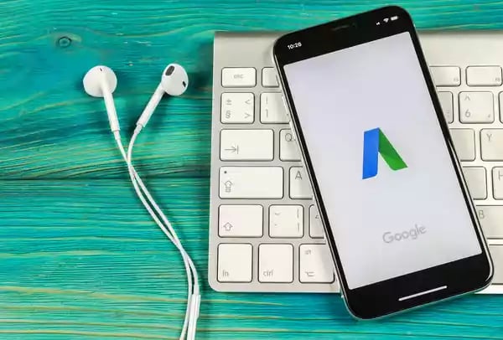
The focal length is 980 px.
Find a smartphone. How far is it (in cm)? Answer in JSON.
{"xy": [381, 162], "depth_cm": 46.1}
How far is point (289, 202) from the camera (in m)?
0.466
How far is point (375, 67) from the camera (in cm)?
47.1
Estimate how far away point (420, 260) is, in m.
0.449
